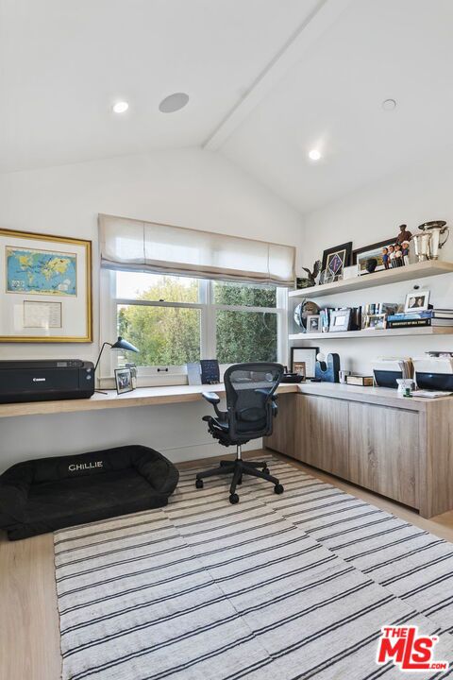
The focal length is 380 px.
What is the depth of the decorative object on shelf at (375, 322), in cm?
319.5
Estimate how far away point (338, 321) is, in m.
3.551
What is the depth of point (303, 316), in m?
3.912
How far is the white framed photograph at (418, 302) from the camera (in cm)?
292.6
